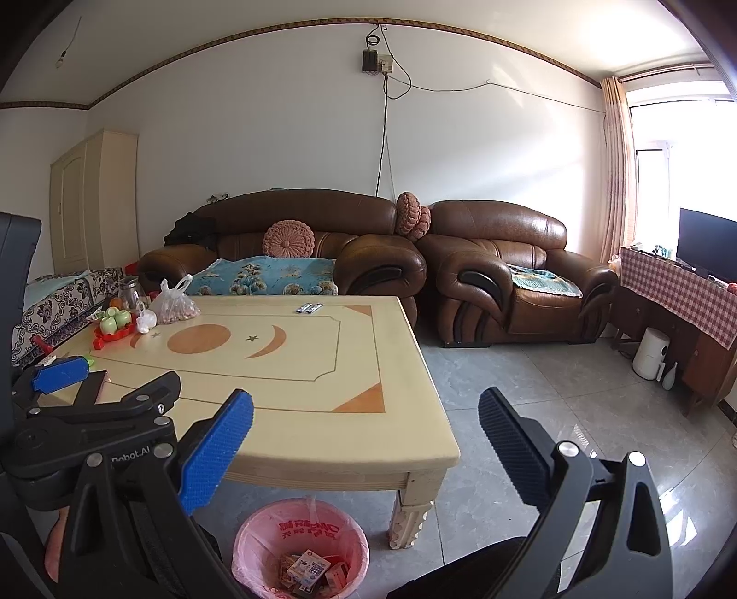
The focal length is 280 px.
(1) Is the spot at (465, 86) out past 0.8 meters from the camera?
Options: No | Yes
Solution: Yes
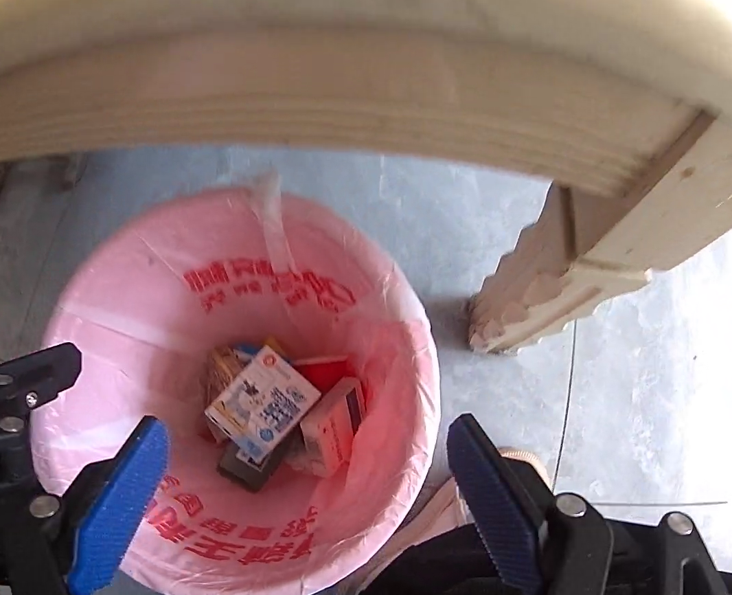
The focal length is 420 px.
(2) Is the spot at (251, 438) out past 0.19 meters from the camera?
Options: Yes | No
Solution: Yes
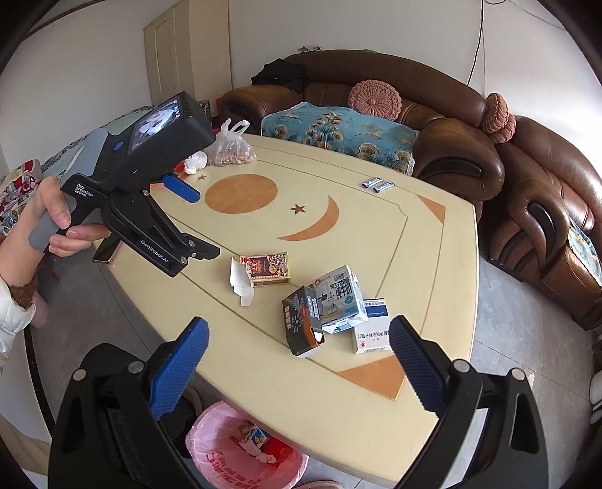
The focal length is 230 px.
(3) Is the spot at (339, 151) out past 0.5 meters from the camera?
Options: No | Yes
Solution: Yes
